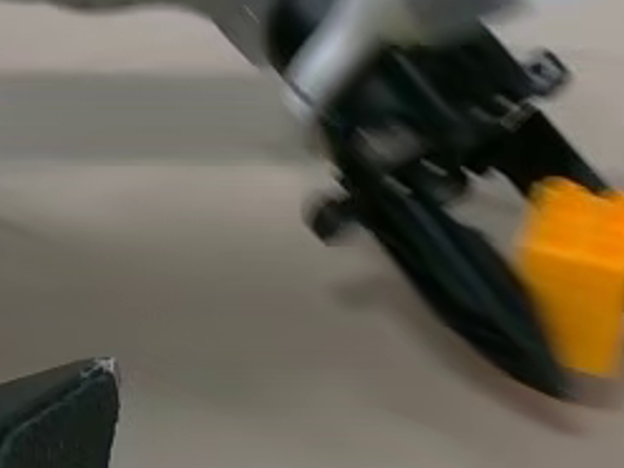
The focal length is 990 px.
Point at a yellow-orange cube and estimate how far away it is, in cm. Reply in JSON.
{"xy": [585, 242], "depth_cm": 26.8}
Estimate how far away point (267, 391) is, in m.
0.285
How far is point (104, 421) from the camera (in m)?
0.094
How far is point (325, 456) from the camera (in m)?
0.269
